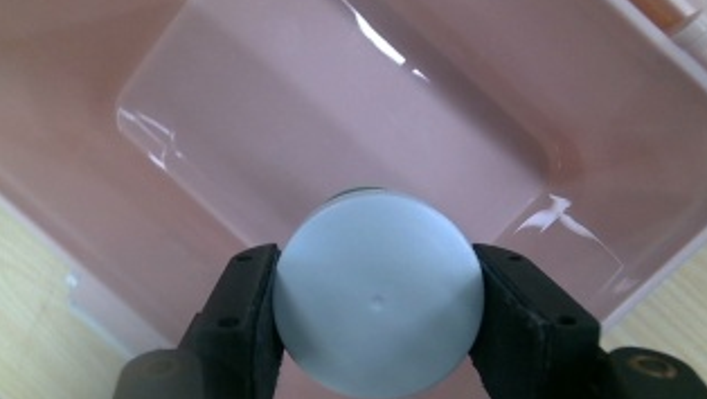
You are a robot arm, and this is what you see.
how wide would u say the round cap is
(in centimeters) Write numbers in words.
Four centimetres
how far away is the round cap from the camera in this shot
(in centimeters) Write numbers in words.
Nine centimetres
